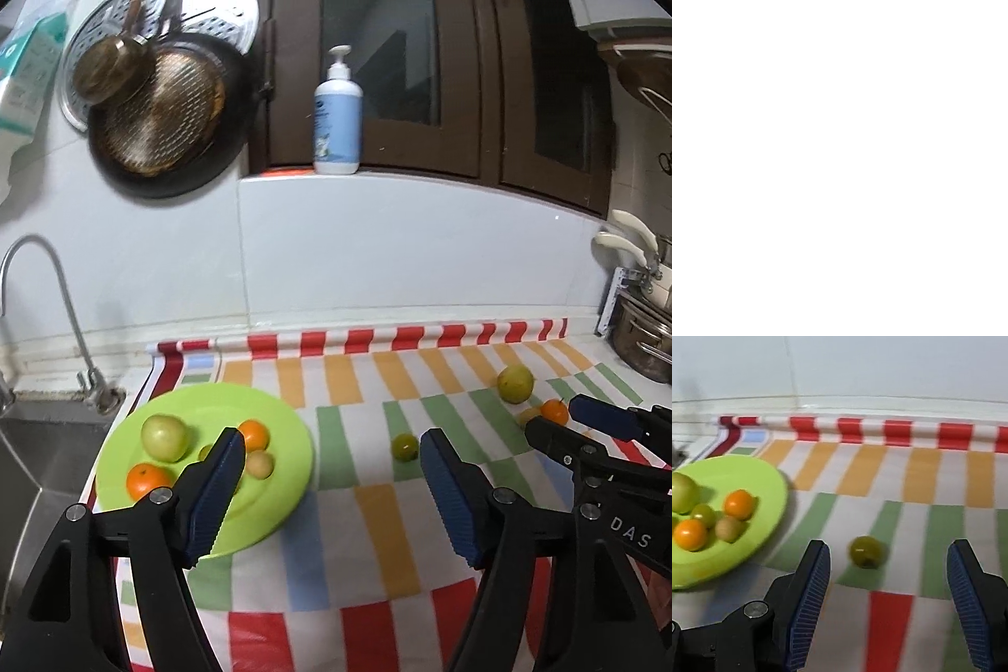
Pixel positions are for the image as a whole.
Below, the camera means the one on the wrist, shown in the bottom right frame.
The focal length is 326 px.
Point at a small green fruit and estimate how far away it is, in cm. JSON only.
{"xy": [868, 552], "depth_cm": 26.4}
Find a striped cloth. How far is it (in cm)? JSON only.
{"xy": [910, 631], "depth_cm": 21.8}
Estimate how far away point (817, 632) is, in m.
0.218
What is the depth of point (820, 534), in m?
0.309
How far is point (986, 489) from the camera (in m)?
0.352
